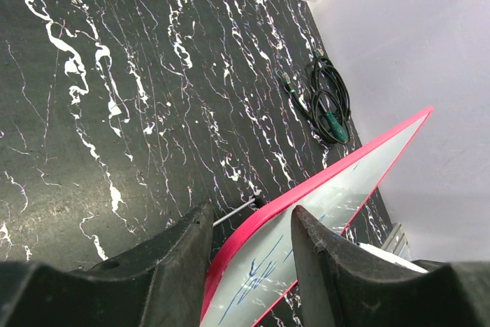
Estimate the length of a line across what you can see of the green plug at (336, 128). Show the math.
Physical size ≈ 8.6 cm
Opposite edges: (326, 112), (345, 142)
Apparent size = sqrt((345 - 326)^2 + (142 - 112)^2) = 36 px
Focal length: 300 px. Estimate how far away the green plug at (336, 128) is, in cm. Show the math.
Distance from the camera = focal length * physical size / apparent size = 300 * 8.6 / 36 = 71.7 cm
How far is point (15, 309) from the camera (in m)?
0.03
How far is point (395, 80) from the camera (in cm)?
81.4
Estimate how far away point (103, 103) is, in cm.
35.6
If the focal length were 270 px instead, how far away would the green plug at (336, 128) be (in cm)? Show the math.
Distance from the camera = focal length * physical size / apparent size = 270 * 8.6 / 36 = 64.5 cm
